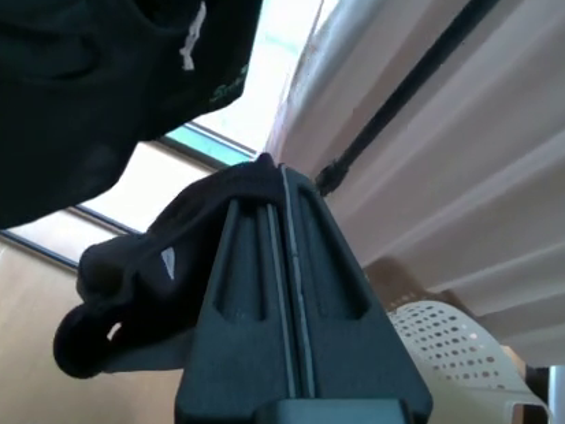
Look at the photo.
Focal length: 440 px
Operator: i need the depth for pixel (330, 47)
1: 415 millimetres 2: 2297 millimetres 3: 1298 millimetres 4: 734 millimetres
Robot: 4
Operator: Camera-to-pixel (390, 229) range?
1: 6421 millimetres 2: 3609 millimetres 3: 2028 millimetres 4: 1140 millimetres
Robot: 4
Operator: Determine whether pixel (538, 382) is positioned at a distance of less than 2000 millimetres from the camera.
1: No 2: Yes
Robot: 2
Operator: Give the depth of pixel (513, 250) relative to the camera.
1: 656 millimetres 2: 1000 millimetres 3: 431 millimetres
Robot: 2
